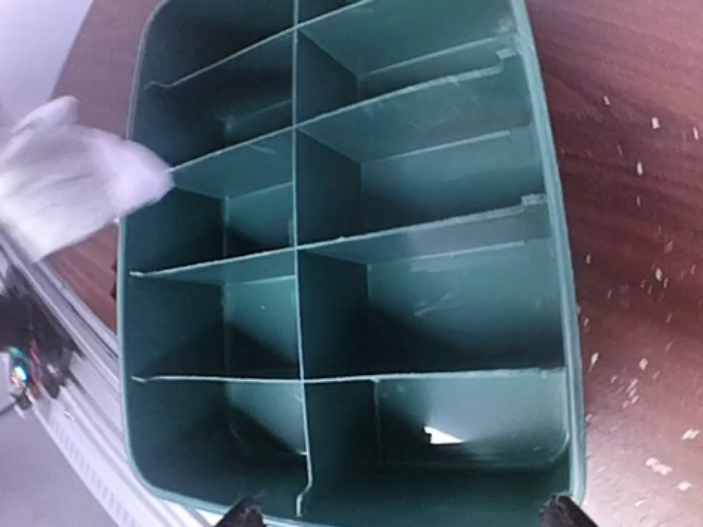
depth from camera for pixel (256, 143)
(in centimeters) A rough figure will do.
25 cm
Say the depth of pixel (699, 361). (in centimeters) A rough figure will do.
19 cm
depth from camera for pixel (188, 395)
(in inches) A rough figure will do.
12 in
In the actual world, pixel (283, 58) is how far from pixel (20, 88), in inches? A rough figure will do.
18 in
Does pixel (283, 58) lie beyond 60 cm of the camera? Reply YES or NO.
NO
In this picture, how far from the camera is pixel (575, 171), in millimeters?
232 mm
